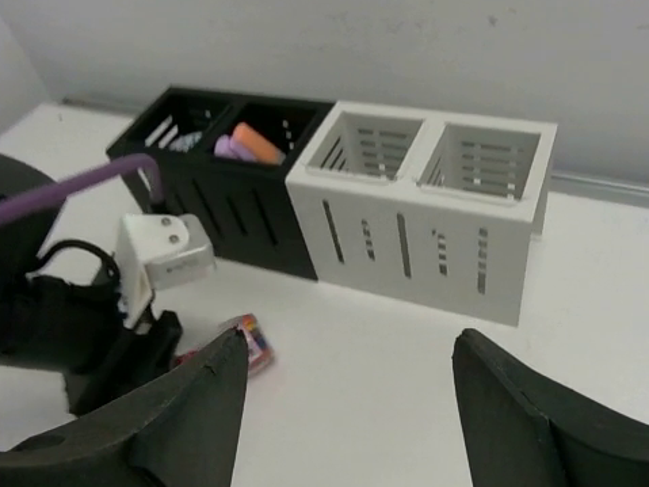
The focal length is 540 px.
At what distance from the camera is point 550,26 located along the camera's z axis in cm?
49.7

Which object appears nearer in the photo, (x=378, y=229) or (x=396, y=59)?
(x=378, y=229)

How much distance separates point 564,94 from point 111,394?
0.495m

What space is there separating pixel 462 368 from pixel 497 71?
491mm

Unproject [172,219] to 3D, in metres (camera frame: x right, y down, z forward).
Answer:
(-0.095, -0.015, 0.343)

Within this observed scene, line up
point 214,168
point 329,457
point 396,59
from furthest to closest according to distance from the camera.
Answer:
point 396,59 → point 214,168 → point 329,457

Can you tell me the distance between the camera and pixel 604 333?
416 mm

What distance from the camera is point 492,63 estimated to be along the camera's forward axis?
1.799 ft

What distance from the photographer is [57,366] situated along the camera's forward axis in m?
0.345

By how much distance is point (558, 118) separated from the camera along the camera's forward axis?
0.554 meters

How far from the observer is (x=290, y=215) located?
452mm

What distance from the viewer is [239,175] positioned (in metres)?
0.442

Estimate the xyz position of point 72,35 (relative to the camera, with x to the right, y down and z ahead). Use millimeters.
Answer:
(-378, -311, 833)

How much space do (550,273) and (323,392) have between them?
0.228m

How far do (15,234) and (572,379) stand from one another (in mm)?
385

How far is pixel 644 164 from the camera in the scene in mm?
543

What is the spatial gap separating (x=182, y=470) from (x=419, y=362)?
360mm

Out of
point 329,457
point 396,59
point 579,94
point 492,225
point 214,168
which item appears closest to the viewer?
point 492,225

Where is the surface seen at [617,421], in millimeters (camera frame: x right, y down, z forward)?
(46, 28, 79)

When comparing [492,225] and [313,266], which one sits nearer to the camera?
[492,225]

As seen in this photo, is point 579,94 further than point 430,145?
Yes

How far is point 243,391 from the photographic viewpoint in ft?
0.464

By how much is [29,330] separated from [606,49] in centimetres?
52.2
